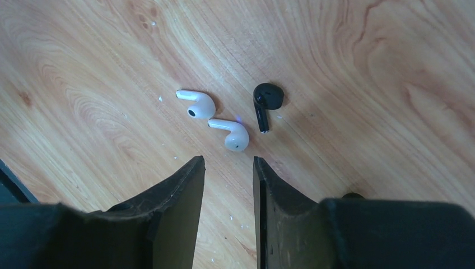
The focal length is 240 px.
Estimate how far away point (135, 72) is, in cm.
18.0
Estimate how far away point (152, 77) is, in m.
0.176
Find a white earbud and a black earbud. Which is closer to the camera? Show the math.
White earbud: pixel (236, 141), depth ≈ 15.9 cm
Black earbud: pixel (268, 94), depth ≈ 13.9 cm
Comparison: 13.9 < 15.9
Closer to the camera: black earbud
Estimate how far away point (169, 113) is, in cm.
18.1
